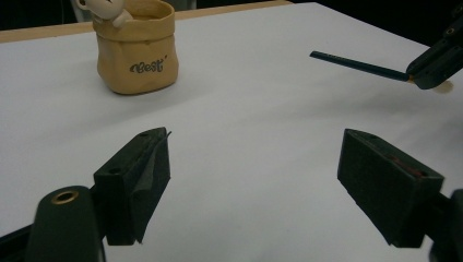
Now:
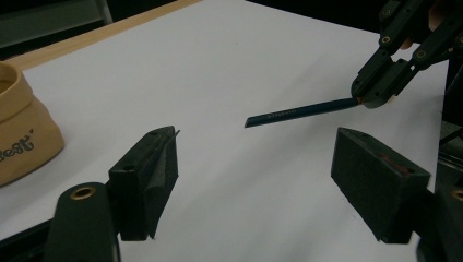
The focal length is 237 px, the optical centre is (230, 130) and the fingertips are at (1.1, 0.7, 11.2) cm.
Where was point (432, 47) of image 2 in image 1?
out of view
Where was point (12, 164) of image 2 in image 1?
[146, 78]
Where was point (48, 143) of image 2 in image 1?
[169, 72]
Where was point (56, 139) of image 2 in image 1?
[174, 72]
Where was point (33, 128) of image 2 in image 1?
[167, 54]
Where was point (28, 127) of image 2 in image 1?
[165, 52]
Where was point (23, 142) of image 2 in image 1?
[158, 63]
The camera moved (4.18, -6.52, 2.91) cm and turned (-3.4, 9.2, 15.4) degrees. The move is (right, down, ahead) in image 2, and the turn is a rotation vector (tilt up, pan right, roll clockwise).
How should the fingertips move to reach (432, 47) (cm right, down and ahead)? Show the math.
Match in image 1: out of view, so can't triangulate
Depth: about 16.0 cm
Right of the camera: about 13.8 cm
Down from the camera: about -5.7 cm
Offset = (right, down, depth) - fingertips = (13.8, -5.7, 16.0) - (1.1, 0.7, 11.2) = (12.7, -6.4, 4.8) cm
Between the fingers? no
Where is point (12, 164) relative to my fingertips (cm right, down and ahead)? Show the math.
Match in image 1: (146, 78)
Lens distortion: small
With the camera's turn undone = (146, 78) rotated by (3.4, -9.2, -15.4) degrees = (85, 90)
Parallax in y = 90 - 164 = -74 px
Pixels from centre = 90 - 130 = -40 px
Depth = (focal length * move down - pixels from centre * move ahead) / parallax = (237 * (-6.52) - (-40) * 2.91) / (-74) = (-1545.24 - (-116.4)) / (-74) = -1428.84 / (-74) = 19.3 cm
Right of the camera: about -17.9 cm
Down from the camera: about 2.8 cm
Offset = (right, down, depth) - fingertips = (-17.9, 2.8, 19.3) - (1.1, 0.7, 11.2) = (-19.0, 2.1, 8.1) cm
Between the fingers? no
